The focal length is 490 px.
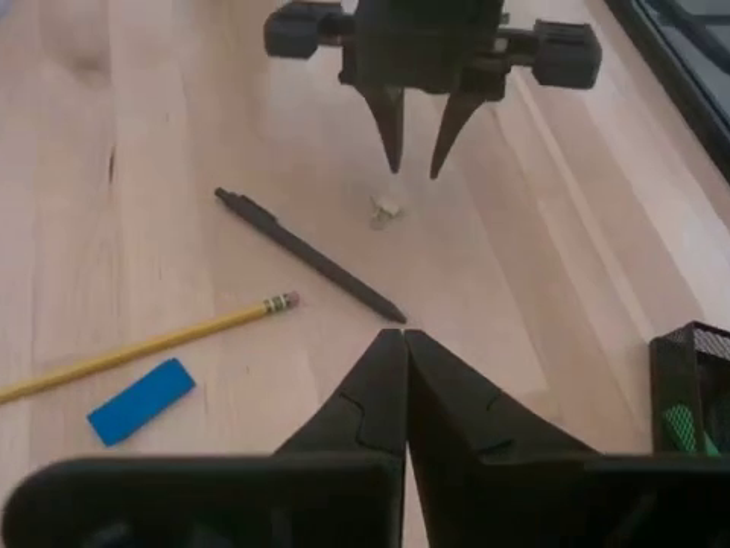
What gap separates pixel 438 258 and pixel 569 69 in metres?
0.135

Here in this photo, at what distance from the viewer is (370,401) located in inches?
2.71

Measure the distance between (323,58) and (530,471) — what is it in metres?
0.398

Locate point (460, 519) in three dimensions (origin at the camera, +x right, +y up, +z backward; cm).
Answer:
(1.4, -3.7, -7.4)

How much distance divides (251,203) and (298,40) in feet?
0.334

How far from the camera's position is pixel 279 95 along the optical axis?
1.206 feet

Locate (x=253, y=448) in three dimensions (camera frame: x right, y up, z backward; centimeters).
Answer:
(-5.8, -9.0, -25.6)

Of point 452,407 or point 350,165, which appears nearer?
point 452,407

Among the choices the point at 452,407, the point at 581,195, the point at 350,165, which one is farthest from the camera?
the point at 581,195

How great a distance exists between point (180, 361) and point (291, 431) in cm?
7.1

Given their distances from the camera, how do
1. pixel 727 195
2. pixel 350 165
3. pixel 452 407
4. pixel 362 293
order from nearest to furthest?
1. pixel 452 407
2. pixel 362 293
3. pixel 350 165
4. pixel 727 195

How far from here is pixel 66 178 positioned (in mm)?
305

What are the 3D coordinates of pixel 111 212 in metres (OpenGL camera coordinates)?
(-0.155, 0.038, -0.300)

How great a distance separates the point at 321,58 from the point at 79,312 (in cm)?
26.0

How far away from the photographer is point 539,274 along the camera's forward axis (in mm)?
338

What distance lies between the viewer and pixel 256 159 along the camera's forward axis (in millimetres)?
337

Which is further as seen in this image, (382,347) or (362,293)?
(362,293)

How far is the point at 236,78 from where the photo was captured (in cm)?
36.7

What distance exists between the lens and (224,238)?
12.06 inches

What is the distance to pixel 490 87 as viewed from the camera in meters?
0.267

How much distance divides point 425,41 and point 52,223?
23.5 centimetres

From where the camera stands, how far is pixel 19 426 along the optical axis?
24.0 centimetres

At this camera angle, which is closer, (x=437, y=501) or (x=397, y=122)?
(x=437, y=501)
